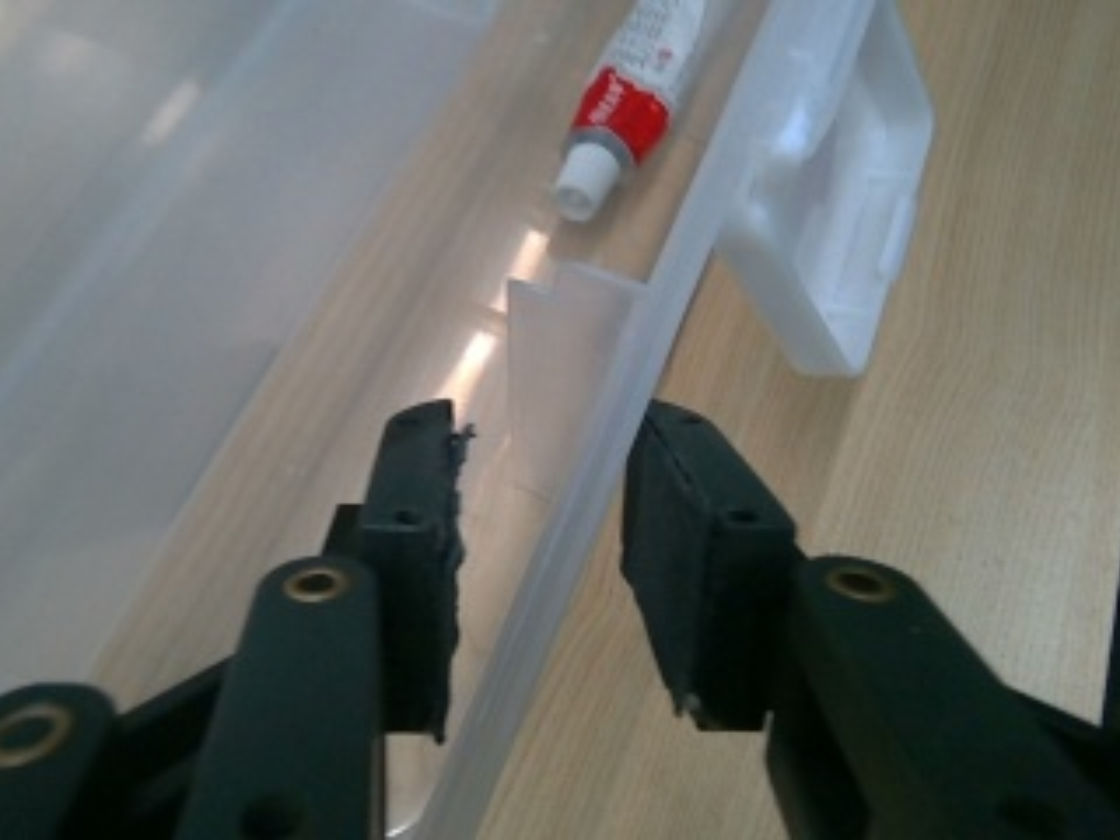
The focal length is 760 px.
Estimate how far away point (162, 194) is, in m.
0.233
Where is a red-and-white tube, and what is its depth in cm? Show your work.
Pixel: (645, 71)
Opposite edges: (588, 80), (670, 121)
Size in pixels = √((670 - 588)² + (121 - 80)²) = 92 px
Real size ≈ 2.6 cm
Distance from the camera = focal length · real size / size in pixels = 760 · 2.6 / 92 = 21.5 cm
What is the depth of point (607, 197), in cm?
22.1
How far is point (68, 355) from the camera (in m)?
0.214
